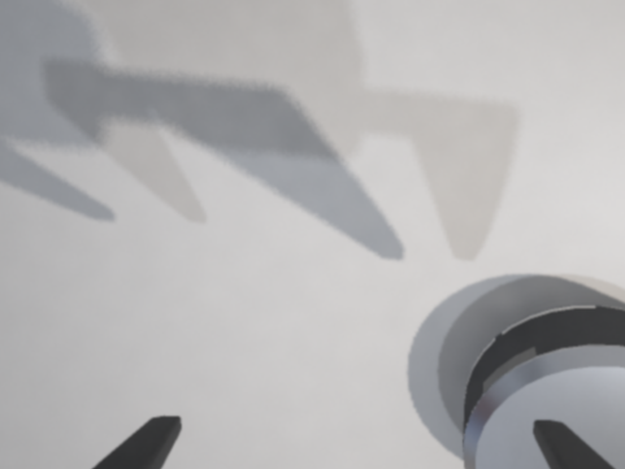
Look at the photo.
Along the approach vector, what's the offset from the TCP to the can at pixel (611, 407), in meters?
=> 0.024
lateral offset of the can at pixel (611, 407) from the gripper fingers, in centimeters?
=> right 7.4
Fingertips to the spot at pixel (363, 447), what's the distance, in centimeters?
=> 10.4
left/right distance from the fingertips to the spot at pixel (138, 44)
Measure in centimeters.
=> left 7.9
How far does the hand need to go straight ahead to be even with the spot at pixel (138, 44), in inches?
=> 3.3
